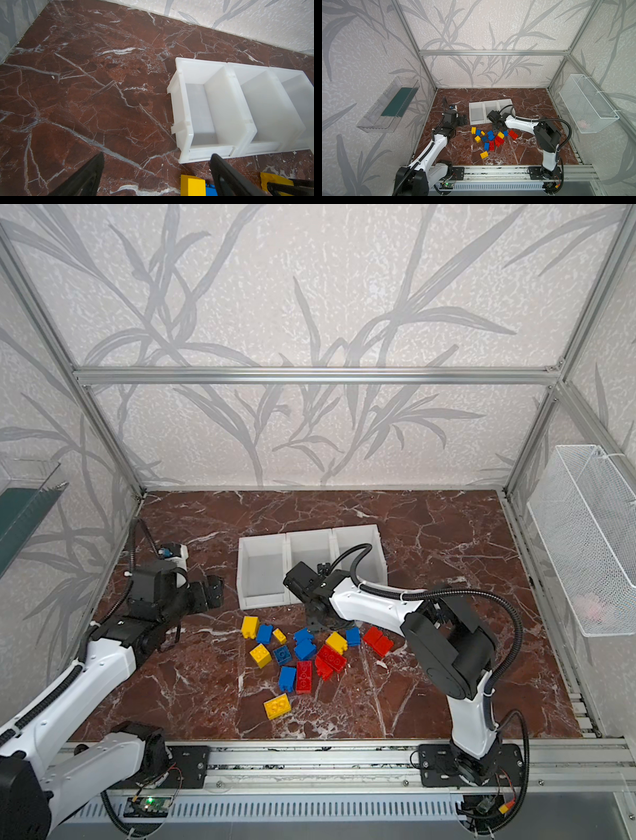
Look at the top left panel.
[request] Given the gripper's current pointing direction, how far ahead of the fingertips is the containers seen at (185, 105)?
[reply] 9.3 centimeters
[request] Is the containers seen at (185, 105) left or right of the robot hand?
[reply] right
